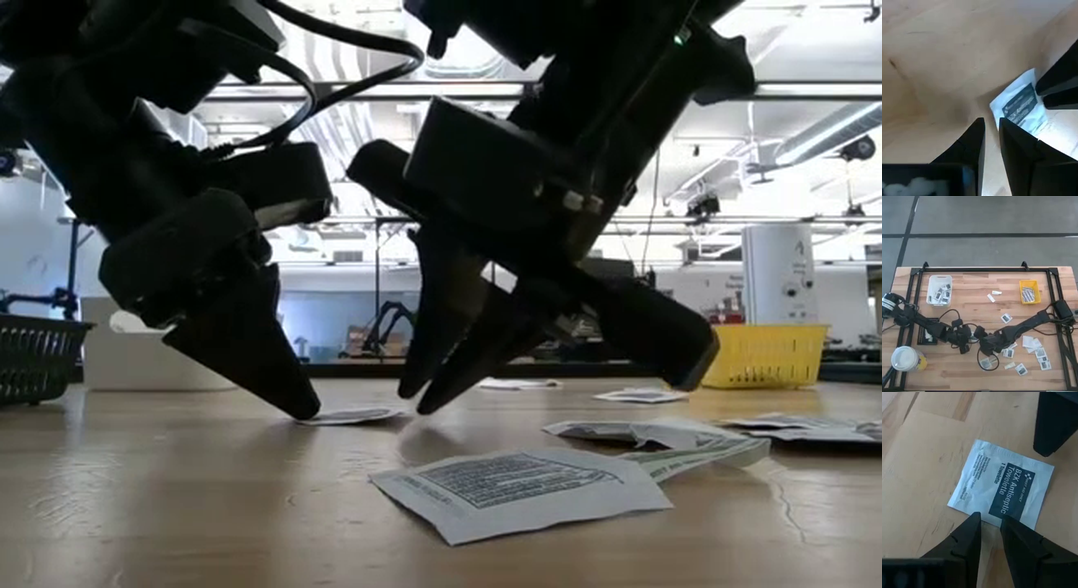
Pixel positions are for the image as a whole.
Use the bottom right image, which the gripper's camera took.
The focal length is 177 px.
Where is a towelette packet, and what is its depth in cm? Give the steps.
Position in the image: (1001, 483)
Endpoints: (961, 472), (1042, 502)
Size in the image = √((1042 − 961)² + (502 − 472)²) = 86 px
True size ≈ 5.2 cm
Distance = focal length × true size ÷ size in the image = 177 × 5.2 ÷ 86 = 10.7 cm
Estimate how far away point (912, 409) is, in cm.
12.3
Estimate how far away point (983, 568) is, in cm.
9.5
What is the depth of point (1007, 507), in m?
0.103
